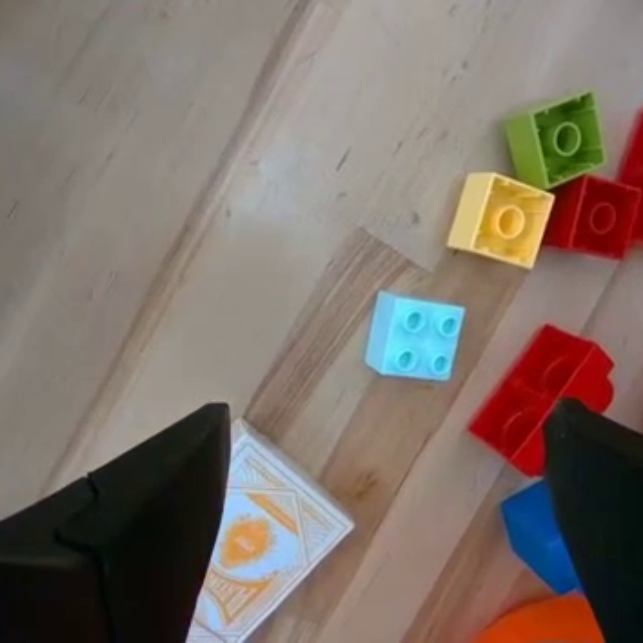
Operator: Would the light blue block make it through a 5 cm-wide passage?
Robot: Yes
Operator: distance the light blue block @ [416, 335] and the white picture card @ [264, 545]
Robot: 10.4 cm
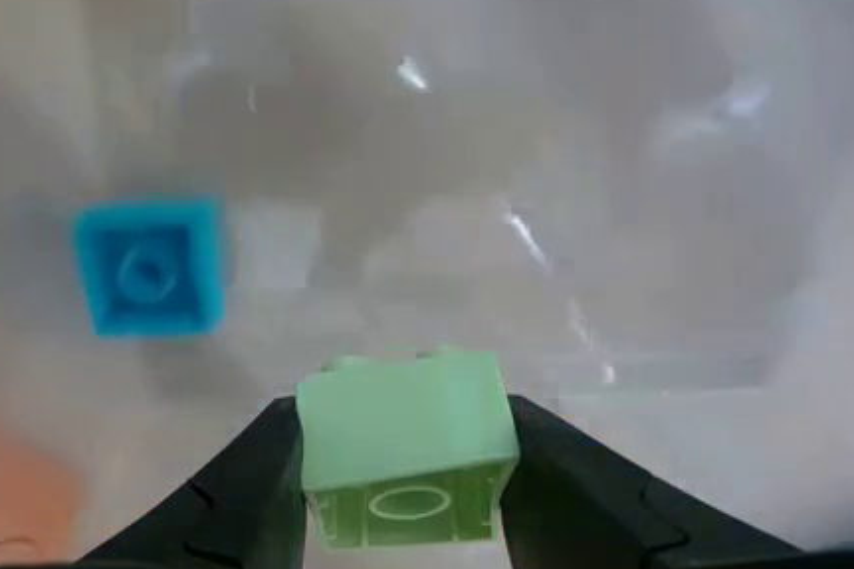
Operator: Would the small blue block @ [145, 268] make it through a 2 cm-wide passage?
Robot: No
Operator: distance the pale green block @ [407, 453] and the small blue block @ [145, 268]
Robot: 10.0 cm
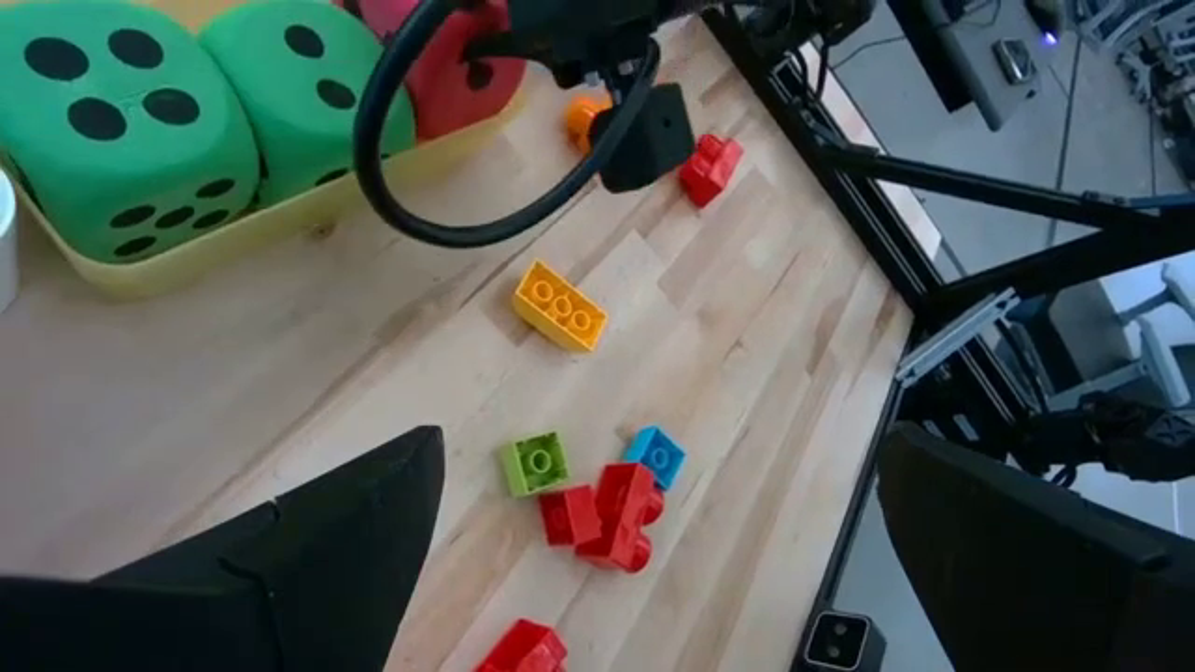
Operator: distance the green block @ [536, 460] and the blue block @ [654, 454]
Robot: 8.5 cm
